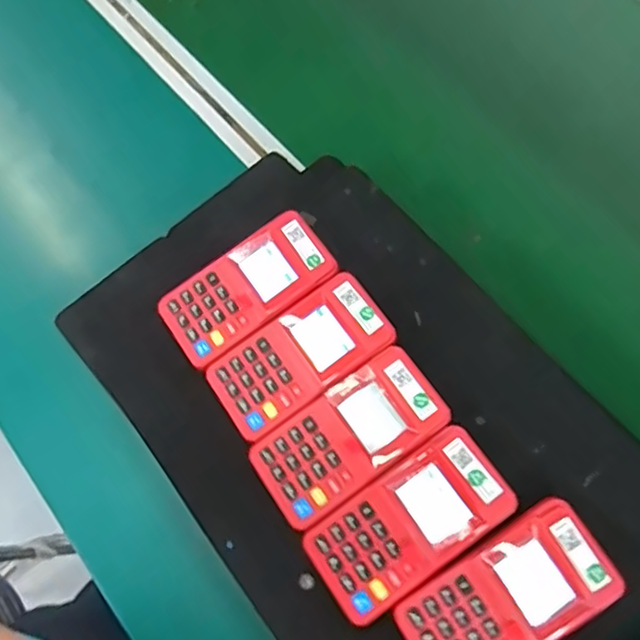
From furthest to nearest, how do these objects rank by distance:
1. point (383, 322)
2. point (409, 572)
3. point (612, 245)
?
point (612, 245)
point (383, 322)
point (409, 572)

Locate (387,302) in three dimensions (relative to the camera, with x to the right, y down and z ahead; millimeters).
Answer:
(49, -12, 435)

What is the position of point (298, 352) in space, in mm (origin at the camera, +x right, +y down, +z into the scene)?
(-14, 21, 411)

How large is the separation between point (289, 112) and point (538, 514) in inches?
30.17

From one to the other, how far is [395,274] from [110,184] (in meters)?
0.32

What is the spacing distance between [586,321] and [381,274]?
48.1cm

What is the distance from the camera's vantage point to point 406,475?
378mm

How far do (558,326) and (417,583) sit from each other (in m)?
0.55

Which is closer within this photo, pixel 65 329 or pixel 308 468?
pixel 308 468

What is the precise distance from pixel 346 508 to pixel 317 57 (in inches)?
29.62

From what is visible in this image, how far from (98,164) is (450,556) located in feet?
1.56

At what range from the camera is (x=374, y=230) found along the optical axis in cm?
45.4

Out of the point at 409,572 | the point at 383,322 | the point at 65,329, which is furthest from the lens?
the point at 65,329

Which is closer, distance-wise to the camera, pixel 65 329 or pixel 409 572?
pixel 409 572

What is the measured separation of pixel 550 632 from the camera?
1.145ft

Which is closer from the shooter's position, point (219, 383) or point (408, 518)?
point (408, 518)

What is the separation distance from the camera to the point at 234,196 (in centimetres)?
54.5

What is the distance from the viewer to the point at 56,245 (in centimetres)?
61.3

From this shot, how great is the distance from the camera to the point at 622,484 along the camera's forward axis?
0.38 m

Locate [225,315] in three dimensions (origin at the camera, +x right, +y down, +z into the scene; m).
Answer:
(-0.066, -0.003, 0.425)

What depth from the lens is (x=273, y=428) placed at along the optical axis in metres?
0.40

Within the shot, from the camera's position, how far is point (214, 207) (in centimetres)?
54.6

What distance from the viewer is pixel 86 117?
0.59 metres
